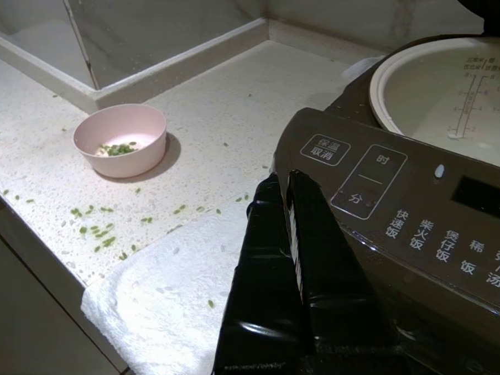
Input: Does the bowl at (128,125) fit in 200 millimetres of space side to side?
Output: Yep
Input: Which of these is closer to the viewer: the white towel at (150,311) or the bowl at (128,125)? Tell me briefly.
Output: the white towel
